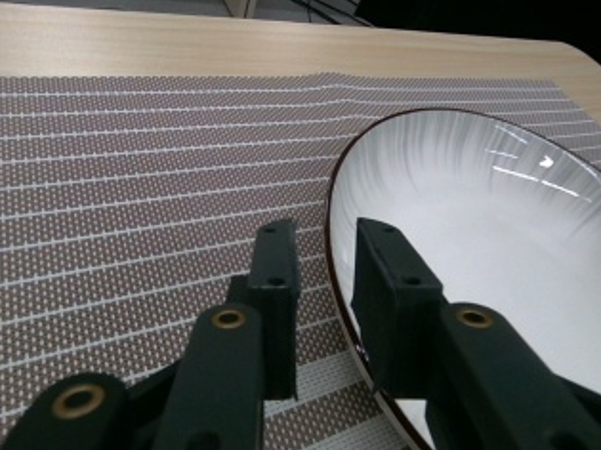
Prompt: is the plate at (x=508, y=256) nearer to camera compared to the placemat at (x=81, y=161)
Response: no

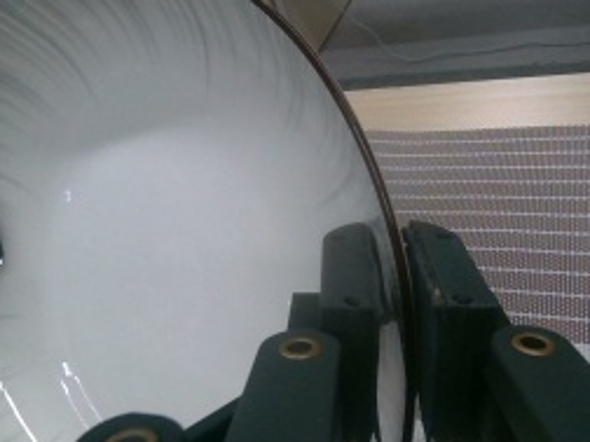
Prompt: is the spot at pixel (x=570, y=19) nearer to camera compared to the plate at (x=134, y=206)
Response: no

